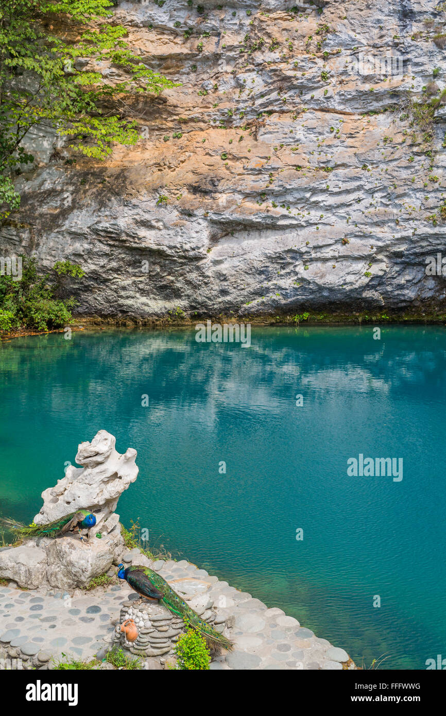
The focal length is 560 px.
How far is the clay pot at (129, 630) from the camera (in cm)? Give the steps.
Edges: (124, 621), (135, 640)
True size ≈ 21.8 cm
Size in the image = √((135 - 124)² + (640 - 621)²) = 22 px
Depth = focal length · true size / size in the image = 560 · 21.8 / 22 = 554.9 cm
